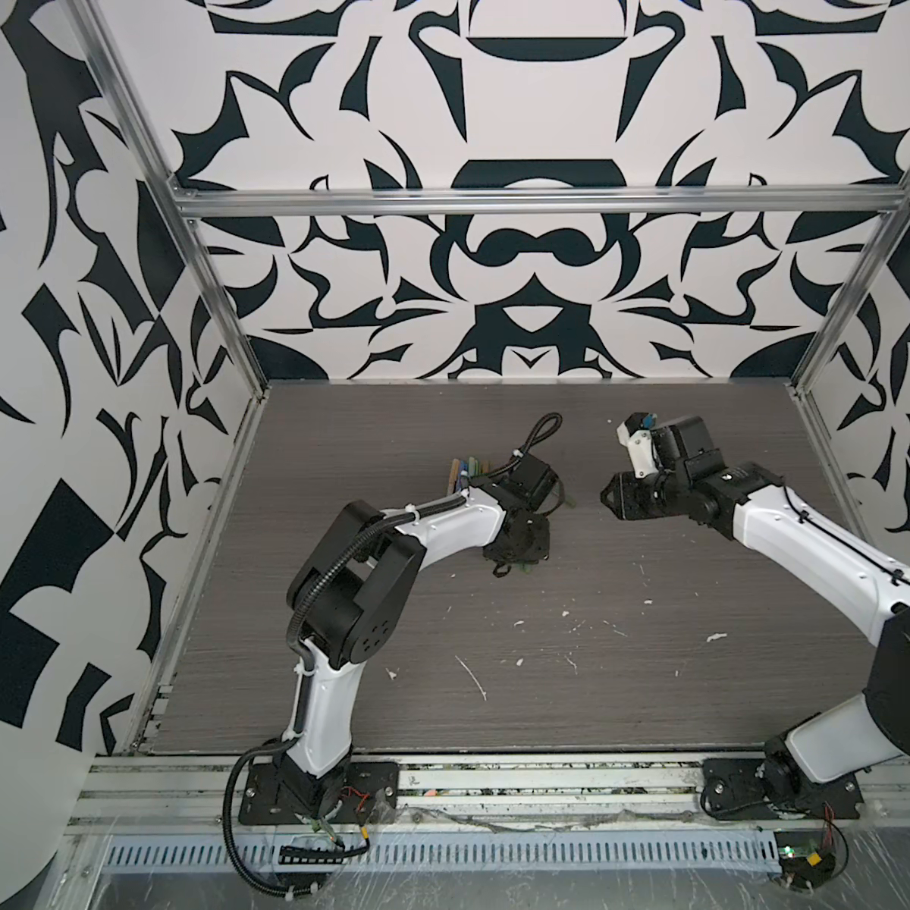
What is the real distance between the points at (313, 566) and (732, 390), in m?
1.03
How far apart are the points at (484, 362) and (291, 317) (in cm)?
40.9
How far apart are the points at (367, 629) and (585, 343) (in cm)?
85.9
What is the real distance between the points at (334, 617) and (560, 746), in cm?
44.4
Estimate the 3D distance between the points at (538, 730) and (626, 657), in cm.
17.0
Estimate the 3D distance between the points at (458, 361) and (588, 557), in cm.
52.5
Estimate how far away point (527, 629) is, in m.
0.90
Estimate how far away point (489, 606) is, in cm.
92.3
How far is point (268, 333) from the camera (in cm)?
120.9
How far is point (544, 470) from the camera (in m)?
0.79
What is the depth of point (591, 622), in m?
0.91
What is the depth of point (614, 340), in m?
1.23
